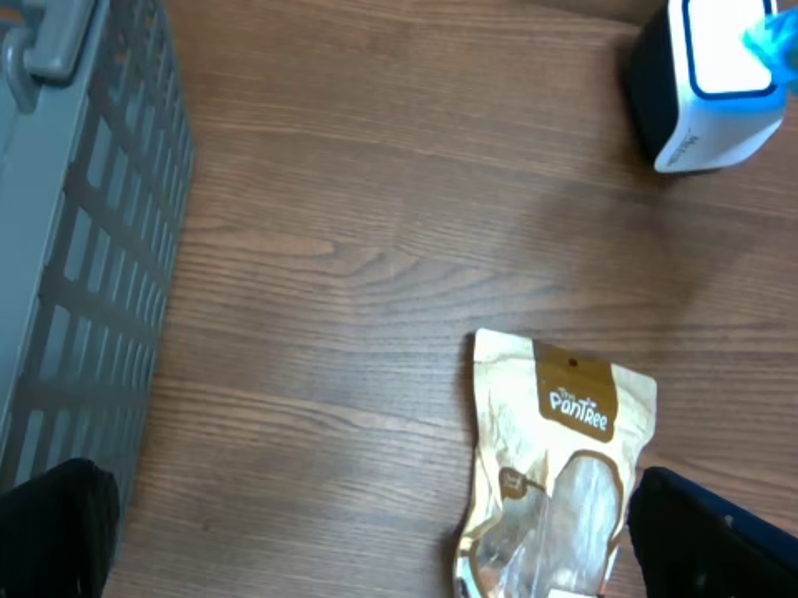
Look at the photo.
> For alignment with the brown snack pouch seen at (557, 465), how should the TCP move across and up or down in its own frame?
127 mm right, then 186 mm down.
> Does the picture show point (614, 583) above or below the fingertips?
Below.
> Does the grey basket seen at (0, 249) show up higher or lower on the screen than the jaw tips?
Higher.
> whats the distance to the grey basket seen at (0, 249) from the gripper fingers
126 mm.
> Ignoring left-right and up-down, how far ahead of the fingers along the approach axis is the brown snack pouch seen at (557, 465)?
204 mm.
